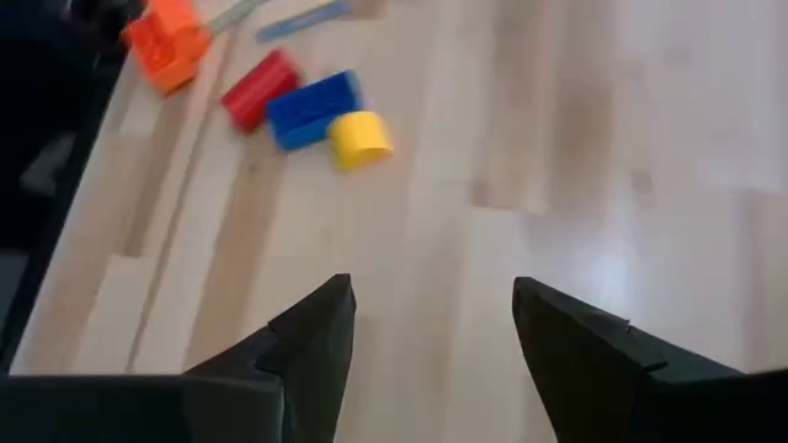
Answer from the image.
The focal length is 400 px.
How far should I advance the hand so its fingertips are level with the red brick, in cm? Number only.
20.3
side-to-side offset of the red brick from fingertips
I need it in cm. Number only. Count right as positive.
-11.1
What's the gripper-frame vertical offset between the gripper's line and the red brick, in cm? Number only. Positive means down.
-4.5
